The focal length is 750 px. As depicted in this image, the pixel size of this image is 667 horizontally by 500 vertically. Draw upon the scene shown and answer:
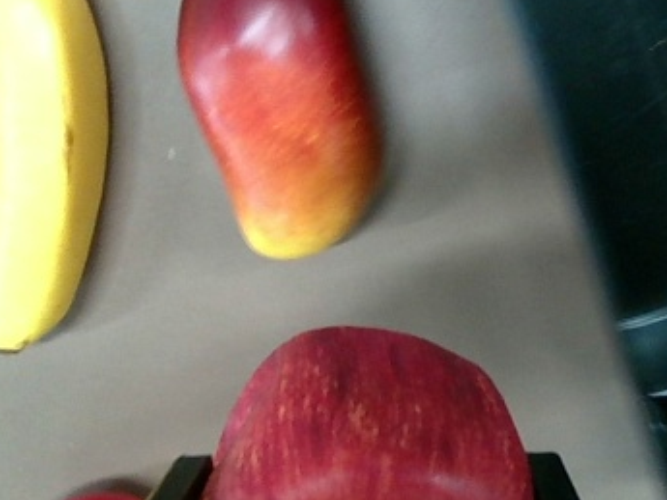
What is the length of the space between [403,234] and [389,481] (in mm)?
190

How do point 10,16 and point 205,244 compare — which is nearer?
point 10,16

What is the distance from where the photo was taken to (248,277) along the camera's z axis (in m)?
0.323

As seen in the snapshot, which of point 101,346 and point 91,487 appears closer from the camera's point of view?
point 101,346

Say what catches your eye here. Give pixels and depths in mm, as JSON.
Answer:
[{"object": "apple", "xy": [364, 495], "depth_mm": 123}]

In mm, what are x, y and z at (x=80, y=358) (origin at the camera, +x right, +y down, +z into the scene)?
(-110, 47, 346)

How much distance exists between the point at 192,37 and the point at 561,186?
0.495 ft

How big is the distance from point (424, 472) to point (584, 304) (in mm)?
203

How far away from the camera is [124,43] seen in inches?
11.75

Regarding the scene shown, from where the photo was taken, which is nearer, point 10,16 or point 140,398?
point 10,16

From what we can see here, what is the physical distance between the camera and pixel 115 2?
29.4 cm

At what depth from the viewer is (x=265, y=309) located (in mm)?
327

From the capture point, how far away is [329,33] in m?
0.239

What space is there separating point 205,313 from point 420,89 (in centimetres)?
13.3

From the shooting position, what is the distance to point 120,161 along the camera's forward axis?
12.39 inches

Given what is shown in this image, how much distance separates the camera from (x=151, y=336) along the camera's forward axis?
338 millimetres

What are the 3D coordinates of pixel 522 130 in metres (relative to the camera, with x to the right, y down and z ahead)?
(0.075, -0.047, 0.286)

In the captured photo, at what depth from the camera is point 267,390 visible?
0.145 m
